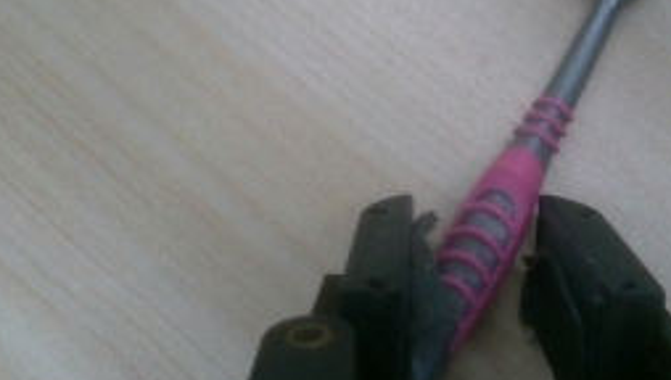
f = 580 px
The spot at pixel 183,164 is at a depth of 12.9cm.
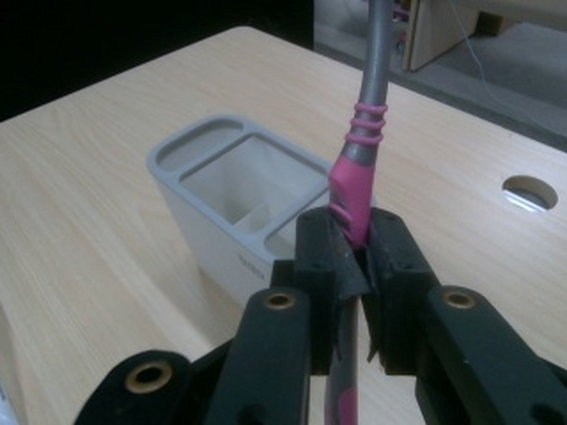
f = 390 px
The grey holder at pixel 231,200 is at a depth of 29.5cm.
